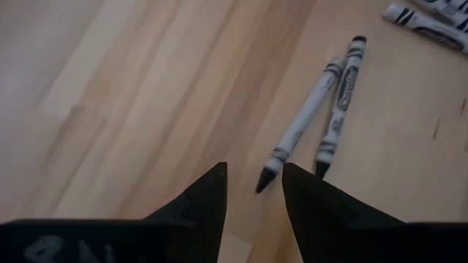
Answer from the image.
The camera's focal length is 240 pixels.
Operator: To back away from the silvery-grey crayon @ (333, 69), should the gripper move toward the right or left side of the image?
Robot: left
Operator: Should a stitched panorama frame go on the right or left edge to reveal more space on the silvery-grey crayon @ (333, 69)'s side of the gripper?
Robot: right
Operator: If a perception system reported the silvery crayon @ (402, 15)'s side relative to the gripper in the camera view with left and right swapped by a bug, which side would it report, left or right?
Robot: left
